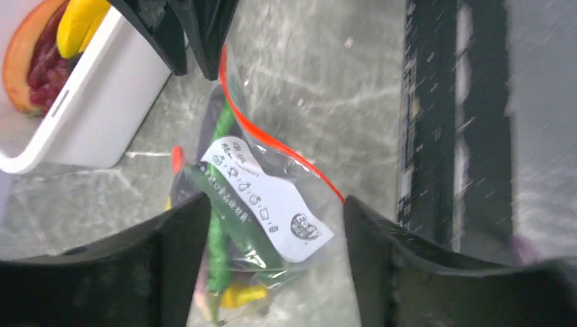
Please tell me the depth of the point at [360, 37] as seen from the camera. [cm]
It's about 40.4cm away.
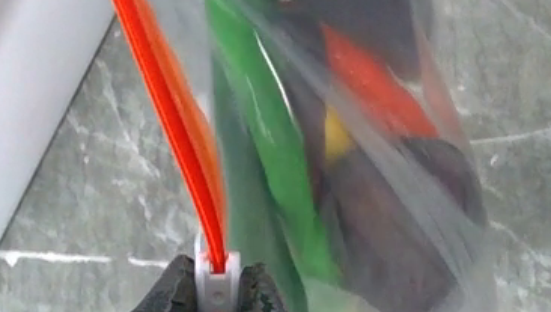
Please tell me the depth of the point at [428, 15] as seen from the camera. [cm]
It's about 39.9cm away.
